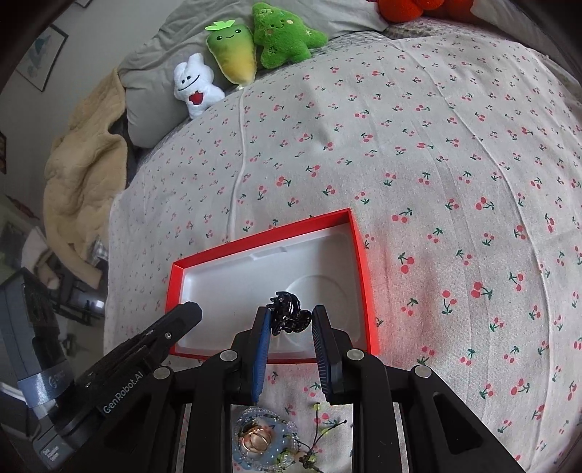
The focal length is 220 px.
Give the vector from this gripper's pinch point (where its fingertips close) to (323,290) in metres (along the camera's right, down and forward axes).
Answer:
(0.020, -0.013, 0.021)

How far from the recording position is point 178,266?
207mm

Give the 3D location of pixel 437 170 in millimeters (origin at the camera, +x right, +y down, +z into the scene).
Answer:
(130, -77, 160)

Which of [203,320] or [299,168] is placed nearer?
[203,320]

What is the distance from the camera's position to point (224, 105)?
34.2 cm

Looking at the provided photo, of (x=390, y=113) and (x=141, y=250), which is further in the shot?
(x=141, y=250)

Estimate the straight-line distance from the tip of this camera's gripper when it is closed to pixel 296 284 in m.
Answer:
0.035

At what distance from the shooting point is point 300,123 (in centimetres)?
25.8

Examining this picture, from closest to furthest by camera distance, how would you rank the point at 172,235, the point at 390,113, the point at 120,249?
the point at 390,113, the point at 172,235, the point at 120,249

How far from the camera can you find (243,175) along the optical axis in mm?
278

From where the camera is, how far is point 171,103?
480mm

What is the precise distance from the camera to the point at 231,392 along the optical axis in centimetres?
6.2

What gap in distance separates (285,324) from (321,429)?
0.103 m

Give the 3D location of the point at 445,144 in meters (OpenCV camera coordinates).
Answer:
(0.156, -0.114, 0.167)

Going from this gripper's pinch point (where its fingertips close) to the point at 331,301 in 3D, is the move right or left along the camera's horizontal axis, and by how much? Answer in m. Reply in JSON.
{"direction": "right", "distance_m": 0.025}

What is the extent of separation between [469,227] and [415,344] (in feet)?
0.335

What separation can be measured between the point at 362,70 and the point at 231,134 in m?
0.227

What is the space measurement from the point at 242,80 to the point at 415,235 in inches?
20.25

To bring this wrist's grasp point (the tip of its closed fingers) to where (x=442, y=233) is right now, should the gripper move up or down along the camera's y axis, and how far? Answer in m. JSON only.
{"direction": "up", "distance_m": 0.055}

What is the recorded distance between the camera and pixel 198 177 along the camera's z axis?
1.113 ft

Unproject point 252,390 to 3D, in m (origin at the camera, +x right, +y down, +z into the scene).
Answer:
(-0.013, 0.044, 0.063)

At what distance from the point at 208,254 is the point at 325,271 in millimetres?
104

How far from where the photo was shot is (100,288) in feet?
2.951

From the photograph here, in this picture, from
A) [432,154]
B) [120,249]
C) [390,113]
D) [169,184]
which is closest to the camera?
[432,154]

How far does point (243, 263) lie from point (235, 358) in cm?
11.7

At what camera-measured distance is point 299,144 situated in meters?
0.252

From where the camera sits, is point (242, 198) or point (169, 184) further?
point (169, 184)
